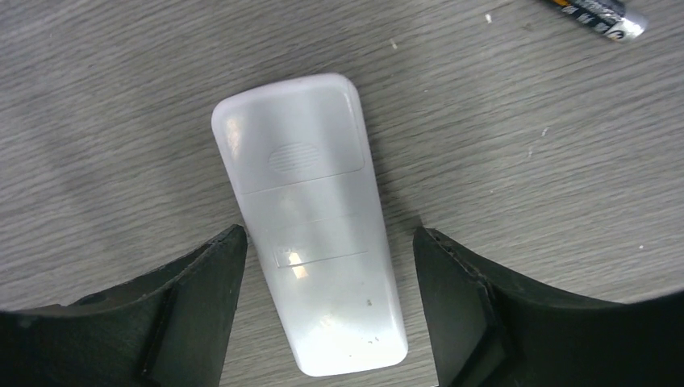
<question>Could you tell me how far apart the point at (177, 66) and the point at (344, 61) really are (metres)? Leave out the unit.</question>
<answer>0.064</answer>
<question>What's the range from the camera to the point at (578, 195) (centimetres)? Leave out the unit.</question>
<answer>14.9</answer>
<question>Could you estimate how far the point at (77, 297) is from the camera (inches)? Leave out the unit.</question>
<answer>6.7</answer>
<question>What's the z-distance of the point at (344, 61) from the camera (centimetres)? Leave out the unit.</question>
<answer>13.1</answer>
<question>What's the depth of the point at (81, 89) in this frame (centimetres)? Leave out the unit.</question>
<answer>13.6</answer>
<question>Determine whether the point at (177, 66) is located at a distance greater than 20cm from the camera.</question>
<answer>No</answer>
